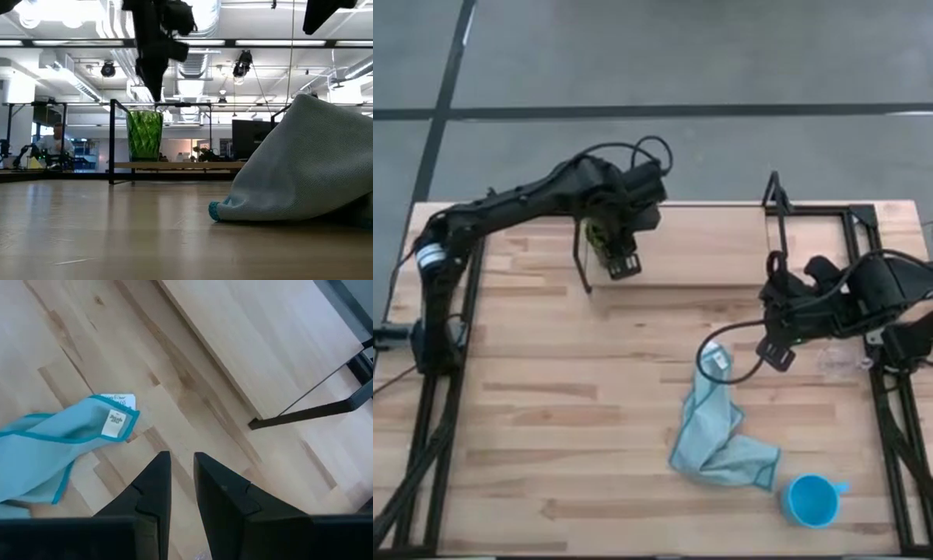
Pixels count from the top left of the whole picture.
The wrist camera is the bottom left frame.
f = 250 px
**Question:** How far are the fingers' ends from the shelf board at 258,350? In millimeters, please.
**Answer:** roughly 301 mm

